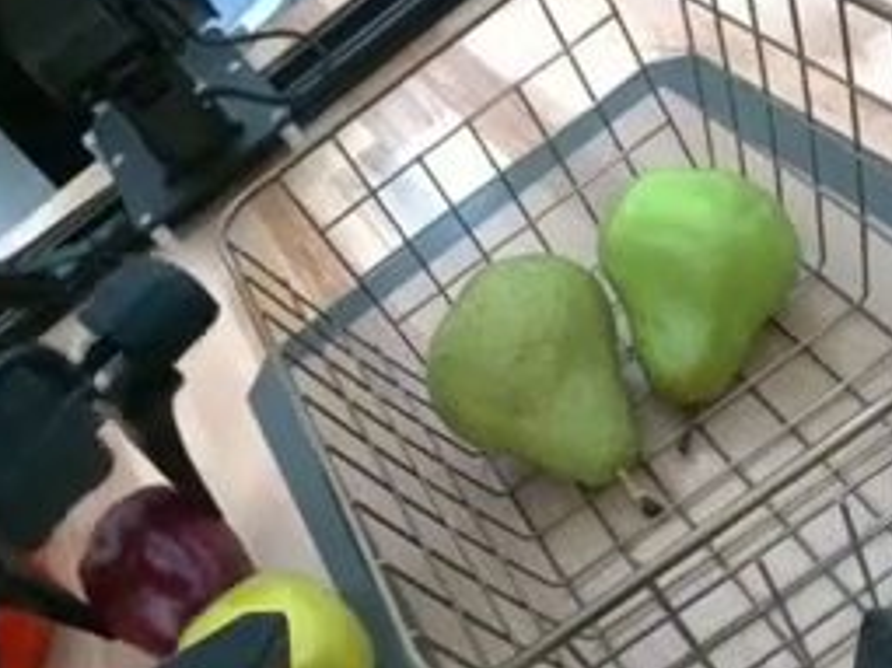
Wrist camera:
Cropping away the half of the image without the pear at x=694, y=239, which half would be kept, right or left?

Right

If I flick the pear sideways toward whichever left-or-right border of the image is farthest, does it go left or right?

Left

